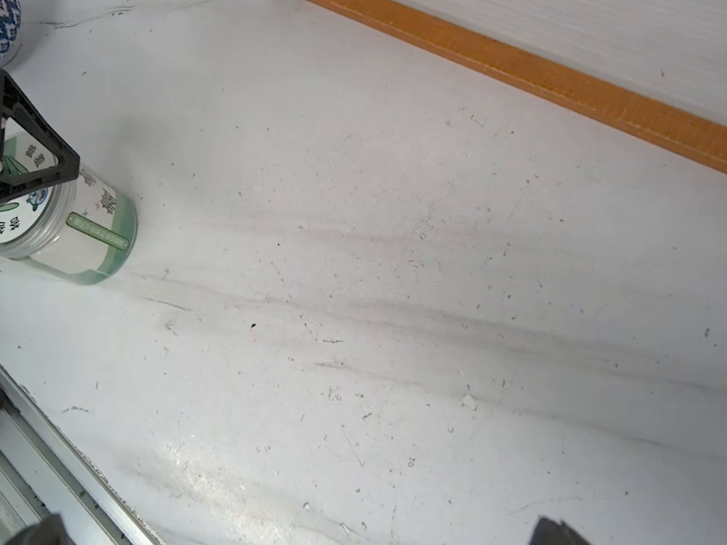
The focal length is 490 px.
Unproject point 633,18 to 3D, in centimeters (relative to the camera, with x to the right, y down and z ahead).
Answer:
(17.1, -15.4, 34.5)

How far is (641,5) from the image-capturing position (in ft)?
1.136

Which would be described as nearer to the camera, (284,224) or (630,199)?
(630,199)

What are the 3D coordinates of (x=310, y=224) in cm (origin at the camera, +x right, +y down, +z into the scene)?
(-4.1, -3.2, 34.7)

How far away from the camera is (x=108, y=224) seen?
1.112 ft

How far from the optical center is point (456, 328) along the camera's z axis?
1.021 ft

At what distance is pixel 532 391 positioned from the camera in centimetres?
29.5

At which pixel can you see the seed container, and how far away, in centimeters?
(81,246), 32.5 centimeters

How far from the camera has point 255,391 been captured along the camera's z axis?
0.321 m

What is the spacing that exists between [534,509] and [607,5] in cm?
30.3

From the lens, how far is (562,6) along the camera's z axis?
0.356 m

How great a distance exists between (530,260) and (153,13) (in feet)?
1.268

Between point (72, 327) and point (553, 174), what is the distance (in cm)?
36.3

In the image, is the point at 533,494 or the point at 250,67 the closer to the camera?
the point at 533,494

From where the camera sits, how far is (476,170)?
336mm

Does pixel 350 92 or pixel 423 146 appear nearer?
pixel 423 146

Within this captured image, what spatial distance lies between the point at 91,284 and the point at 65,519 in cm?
16.2

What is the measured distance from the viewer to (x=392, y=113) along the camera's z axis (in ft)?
1.178
